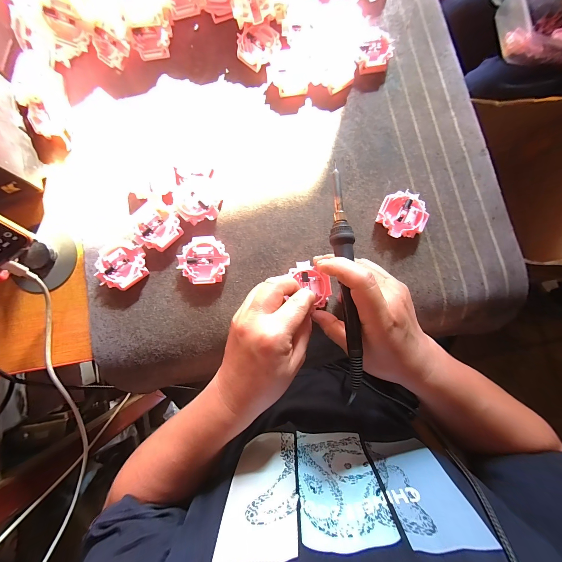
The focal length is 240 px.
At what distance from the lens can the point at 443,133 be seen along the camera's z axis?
29.6cm

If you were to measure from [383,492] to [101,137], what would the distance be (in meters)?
0.492

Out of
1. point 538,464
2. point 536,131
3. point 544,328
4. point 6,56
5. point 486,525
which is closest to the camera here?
point 486,525

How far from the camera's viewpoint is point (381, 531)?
185 mm

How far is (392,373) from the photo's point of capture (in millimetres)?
221

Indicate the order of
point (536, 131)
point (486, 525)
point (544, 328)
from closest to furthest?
point (486, 525) < point (536, 131) < point (544, 328)

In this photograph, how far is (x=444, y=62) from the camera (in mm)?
310

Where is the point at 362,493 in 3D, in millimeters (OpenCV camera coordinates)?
(75, 195, 219)

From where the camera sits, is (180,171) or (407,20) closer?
(180,171)

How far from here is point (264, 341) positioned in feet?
0.631

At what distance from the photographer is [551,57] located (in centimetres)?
50.0

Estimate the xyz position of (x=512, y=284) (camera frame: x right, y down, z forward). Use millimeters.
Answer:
(266, 4, 274)

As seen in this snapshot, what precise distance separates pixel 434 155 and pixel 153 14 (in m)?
0.376

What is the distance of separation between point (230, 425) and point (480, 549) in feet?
0.649

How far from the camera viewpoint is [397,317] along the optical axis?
198mm

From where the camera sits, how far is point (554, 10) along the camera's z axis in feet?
1.684

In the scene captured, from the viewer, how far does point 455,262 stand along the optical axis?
275mm

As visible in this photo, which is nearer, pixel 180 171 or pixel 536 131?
pixel 180 171

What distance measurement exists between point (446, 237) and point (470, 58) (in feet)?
1.981

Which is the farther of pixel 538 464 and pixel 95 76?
pixel 95 76

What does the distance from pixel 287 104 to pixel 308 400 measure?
0.393 metres

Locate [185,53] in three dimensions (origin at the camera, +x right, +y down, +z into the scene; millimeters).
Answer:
(-127, -300, 313)

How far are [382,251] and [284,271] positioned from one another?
0.117m
